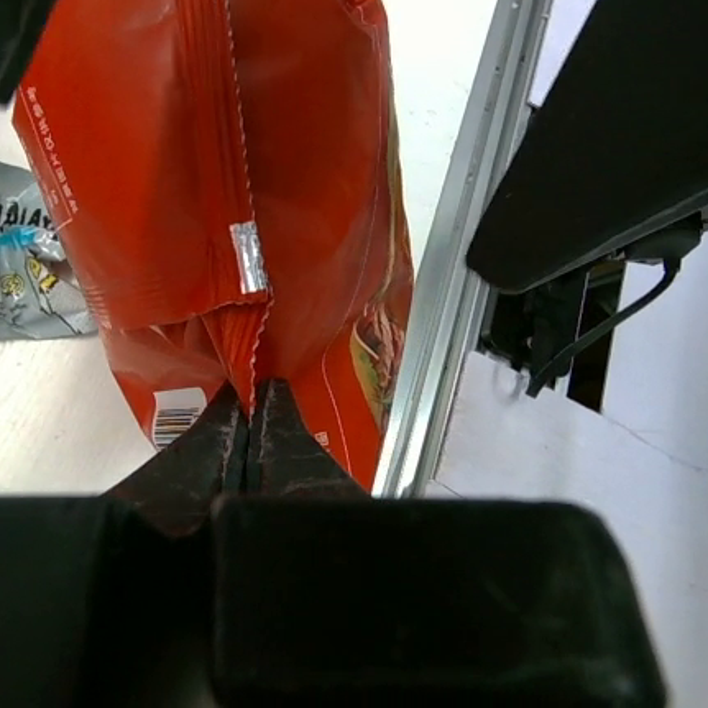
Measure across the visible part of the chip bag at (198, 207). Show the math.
Real size ≈ 8.4 cm
Endpoints: (55, 222), (402, 186)
Apparent size = √((402 - 55)² + (222 - 186)²) = 349 px
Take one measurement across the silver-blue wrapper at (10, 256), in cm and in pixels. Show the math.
Real size ≈ 9.0 cm
Endpoints: (10, 165), (10, 339)
Apparent size = 339 - 165 = 174 px
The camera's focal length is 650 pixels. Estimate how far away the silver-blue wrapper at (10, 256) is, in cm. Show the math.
Depth = focal length · real size / apparent size = 650 · 9.0 / 174 = 33.6 cm
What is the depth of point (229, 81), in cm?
11.9
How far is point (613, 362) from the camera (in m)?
0.47
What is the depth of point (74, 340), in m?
0.34
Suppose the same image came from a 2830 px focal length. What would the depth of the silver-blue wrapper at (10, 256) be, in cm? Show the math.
Depth = focal length · real size / apparent size = 2830 · 9.0 / 174 = 146.4 cm
